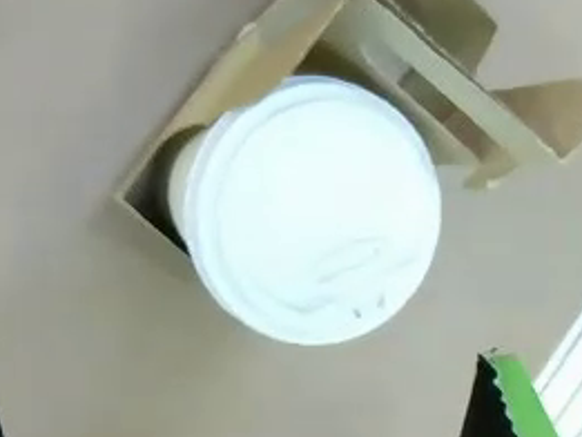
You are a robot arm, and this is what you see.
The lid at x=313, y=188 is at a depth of 0.269 m.
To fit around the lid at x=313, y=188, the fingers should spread 0.089 m.
